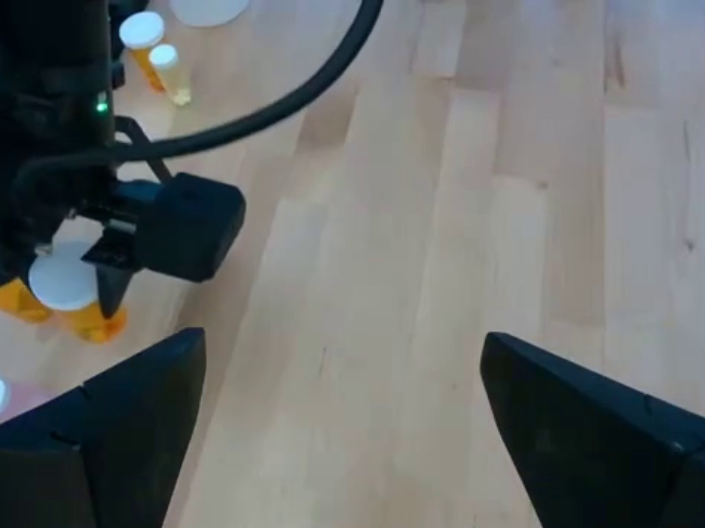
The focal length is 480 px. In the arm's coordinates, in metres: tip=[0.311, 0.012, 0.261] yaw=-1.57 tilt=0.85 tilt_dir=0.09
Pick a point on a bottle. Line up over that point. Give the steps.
Bottle: pixel (164, 57)
Spot straight below the gripper: (352, 475)
Offset right in the image: about -0.164 m
Offset up in the image: about 0.369 m
Image right, in the arm's axes = (cos(yaw), sin(yaw)) = (cos(-1.57), sin(-1.57)) = (0.001, -1.000)
Image up, in the arm's axes = (-sin(yaw), cos(yaw)) = (1.000, 0.001)
Move = offset right * image right + offset up * image up = -0.164 * (0.001, -1.000) + 0.369 * (1.000, 0.001) = (0.369, 0.164) m
New position = tip + move = (0.311, 0.012) + (0.369, 0.164) = (0.680, 0.176) m
Distance to move = sqrt(0.369^2 + 0.164^2) = 0.404 m
Lined up before the move (within 0.02 m)? 0.404 >= 0.02, so no
